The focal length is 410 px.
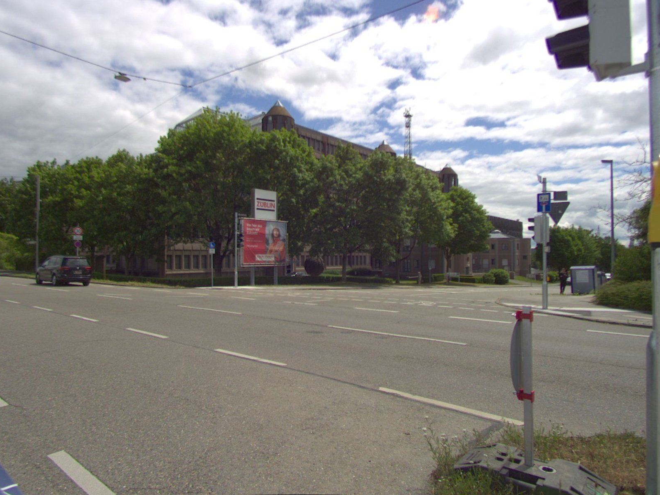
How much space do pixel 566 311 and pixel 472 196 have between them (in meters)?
36.1

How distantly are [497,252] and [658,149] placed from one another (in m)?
67.8

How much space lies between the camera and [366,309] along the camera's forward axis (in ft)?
41.3

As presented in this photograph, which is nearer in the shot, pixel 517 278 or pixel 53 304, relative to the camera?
pixel 53 304

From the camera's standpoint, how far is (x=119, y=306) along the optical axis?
492 inches

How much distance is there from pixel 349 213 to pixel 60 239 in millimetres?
29863

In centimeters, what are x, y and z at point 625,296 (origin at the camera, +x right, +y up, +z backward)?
(1028, -166, -1513)

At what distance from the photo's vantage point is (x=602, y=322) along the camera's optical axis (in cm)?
1092

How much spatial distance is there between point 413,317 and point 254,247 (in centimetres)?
1894

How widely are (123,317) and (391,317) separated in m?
6.96

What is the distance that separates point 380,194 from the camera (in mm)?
31361

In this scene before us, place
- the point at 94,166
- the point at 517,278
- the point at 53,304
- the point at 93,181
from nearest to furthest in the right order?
1. the point at 53,304
2. the point at 93,181
3. the point at 94,166
4. the point at 517,278

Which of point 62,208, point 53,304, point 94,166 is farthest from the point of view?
point 94,166

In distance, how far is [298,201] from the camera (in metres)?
33.8

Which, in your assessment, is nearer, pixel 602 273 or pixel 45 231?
pixel 602 273

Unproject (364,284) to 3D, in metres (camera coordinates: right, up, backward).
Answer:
(2.78, -2.95, -33.71)

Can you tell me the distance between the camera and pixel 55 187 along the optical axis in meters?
43.6

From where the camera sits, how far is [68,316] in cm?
1022

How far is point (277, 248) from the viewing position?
3009cm

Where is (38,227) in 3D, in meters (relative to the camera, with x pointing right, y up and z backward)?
(-28.20, 1.92, -38.08)

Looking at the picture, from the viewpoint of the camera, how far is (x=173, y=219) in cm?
3238

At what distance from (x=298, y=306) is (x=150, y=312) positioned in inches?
179

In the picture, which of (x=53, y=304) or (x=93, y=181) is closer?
(x=53, y=304)
